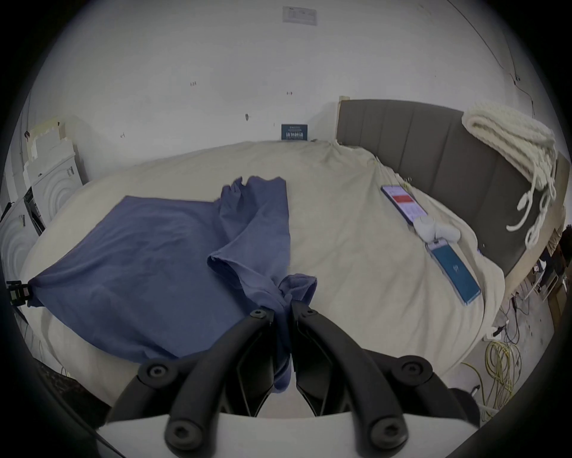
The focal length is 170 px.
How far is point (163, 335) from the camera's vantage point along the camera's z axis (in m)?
0.14

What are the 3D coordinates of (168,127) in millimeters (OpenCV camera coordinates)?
(-787, -682, 813)

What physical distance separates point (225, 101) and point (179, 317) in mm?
1139

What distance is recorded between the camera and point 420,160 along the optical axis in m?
0.38

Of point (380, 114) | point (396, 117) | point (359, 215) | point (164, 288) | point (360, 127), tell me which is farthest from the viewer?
point (360, 127)

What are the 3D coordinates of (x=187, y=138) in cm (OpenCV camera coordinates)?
(-65.6, -60.8, 89.9)

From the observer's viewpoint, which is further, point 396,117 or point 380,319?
point 396,117

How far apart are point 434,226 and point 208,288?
0.43 meters

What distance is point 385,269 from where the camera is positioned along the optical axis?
0.23 meters

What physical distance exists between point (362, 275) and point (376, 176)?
39.0cm

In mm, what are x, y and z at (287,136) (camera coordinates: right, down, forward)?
(4, -621, 1026)

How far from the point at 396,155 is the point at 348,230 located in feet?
1.41

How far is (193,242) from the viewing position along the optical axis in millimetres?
258

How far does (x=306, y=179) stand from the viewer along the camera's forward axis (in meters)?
0.45

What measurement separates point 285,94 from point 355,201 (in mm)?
932

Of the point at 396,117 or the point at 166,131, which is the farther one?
the point at 166,131

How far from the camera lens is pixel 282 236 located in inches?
10.65

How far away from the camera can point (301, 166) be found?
0.54 metres

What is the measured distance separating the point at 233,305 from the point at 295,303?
12.3 centimetres

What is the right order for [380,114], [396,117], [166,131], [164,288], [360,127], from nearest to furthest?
[164,288], [396,117], [380,114], [360,127], [166,131]

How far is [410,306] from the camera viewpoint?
17.9 centimetres

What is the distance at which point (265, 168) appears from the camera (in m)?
0.53

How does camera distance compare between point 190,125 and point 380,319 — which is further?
point 190,125
